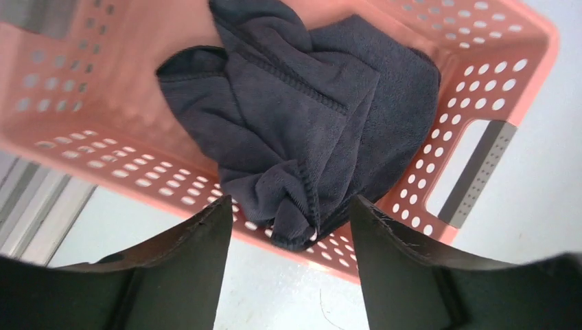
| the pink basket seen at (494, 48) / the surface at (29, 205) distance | 39.6 centimeters |
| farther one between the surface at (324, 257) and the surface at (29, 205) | The surface at (29, 205) |
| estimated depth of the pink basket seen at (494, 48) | 21.9 centimeters |
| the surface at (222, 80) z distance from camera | 21.6 centimeters |
